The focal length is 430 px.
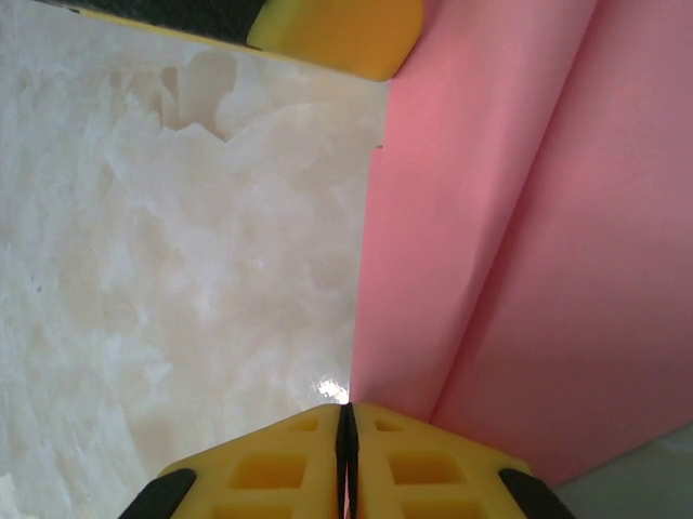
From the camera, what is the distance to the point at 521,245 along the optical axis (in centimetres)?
7.6

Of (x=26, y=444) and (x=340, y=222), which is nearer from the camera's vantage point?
(x=340, y=222)

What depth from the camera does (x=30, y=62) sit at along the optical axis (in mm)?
213

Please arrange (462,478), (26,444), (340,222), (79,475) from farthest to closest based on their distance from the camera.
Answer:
(26,444) → (79,475) → (340,222) → (462,478)

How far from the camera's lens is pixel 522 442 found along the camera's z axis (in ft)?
0.247

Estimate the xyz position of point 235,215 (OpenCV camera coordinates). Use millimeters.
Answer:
(-32, -14, 122)

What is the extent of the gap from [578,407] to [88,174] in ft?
0.615

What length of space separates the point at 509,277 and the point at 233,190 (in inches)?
3.18

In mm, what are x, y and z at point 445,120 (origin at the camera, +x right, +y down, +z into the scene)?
(20, -29, 85)

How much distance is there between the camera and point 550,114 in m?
0.074

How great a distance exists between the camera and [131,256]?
5.98 inches

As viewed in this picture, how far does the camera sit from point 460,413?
0.268 ft

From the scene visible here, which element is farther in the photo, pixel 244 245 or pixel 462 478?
pixel 244 245

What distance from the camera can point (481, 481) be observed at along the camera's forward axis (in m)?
0.060

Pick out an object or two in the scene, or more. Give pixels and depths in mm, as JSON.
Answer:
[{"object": "sheet", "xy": [521, 238], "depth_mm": 76}]

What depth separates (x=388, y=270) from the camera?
9.2 centimetres

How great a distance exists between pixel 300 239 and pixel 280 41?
5.2 centimetres

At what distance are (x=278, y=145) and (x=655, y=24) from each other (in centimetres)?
8.2
